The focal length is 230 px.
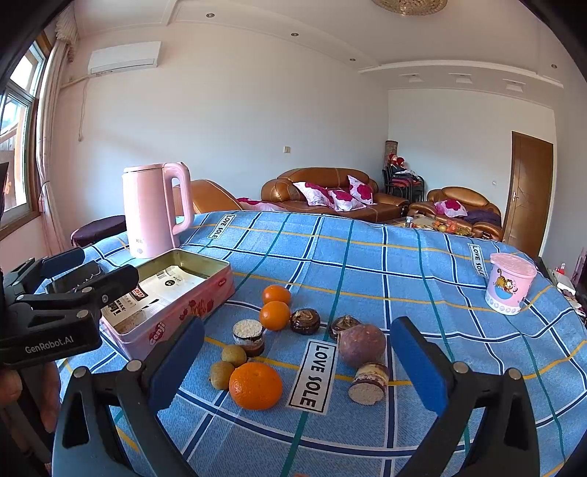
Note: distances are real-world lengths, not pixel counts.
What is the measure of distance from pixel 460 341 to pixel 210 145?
8.498ft

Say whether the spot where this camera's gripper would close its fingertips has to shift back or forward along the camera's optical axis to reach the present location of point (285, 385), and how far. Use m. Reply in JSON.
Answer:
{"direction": "forward", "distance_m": 0.059}

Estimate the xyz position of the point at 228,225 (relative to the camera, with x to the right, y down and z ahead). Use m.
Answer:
(-0.169, -0.067, 0.541)

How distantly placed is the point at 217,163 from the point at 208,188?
1.169 meters

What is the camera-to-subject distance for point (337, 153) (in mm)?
3275

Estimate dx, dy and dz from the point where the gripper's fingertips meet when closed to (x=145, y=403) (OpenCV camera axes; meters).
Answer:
(-0.047, 0.009, -0.084)

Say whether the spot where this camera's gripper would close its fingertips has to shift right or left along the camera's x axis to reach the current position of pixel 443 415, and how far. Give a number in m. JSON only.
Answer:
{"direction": "right", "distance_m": 0.042}

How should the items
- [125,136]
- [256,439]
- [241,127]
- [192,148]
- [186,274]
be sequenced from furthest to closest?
[241,127] → [192,148] → [125,136] → [186,274] → [256,439]

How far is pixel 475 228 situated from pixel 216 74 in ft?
12.187

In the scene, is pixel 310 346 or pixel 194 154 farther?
pixel 194 154

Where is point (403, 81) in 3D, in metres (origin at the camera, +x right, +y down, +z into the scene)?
(2.037, -3.239, 2.982)

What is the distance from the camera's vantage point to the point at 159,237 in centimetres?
45.2

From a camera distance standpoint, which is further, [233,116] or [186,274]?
[233,116]

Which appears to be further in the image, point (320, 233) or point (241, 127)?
point (241, 127)

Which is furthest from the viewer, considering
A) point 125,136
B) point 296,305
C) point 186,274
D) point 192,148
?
point 192,148

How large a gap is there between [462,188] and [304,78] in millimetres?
3028

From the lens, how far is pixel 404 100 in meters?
3.396

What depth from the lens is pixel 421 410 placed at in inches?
5.74

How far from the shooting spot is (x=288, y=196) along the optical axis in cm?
248.9

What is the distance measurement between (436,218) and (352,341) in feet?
10.222

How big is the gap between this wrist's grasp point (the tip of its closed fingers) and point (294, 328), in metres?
0.140

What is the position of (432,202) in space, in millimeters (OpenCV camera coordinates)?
(2225, -819, 3127)

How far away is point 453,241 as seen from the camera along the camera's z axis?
42.1 centimetres

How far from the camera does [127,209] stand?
1.348 feet

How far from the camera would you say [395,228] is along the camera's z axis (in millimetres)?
474

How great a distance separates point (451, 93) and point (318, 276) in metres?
4.672

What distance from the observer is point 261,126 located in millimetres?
2425
